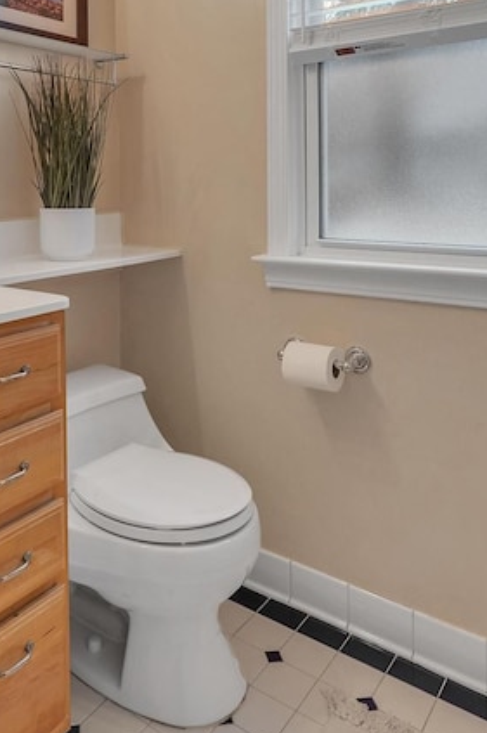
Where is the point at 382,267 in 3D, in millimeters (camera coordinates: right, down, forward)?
(329, -252, 1745)

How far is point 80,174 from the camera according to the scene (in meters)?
1.80

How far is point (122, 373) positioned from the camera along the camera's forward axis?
2055mm

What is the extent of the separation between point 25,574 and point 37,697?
0.76 ft

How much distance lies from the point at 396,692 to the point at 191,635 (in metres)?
0.51

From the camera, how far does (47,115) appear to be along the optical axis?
5.77 ft

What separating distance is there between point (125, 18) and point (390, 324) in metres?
1.23

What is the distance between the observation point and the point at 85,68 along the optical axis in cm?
196

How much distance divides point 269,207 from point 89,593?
43.2 inches

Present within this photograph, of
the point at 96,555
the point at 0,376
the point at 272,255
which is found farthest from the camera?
the point at 272,255

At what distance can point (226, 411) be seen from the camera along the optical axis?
84.0 inches

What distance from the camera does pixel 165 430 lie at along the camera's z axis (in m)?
2.28

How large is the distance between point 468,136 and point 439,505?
0.87 meters

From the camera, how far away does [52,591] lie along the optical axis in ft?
4.63

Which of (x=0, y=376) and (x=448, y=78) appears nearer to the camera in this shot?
(x=0, y=376)

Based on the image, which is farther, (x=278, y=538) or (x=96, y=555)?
(x=278, y=538)

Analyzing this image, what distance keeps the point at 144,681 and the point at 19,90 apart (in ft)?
4.78

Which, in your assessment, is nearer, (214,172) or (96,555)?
(96,555)

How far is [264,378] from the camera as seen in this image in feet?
6.69

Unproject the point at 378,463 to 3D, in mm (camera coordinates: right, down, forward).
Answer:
(322, 211, 1921)

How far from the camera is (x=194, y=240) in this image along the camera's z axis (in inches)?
81.3

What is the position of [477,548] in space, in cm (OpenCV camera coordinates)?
(51, 38, 183)

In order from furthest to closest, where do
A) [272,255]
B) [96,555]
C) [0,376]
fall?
[272,255] > [96,555] > [0,376]
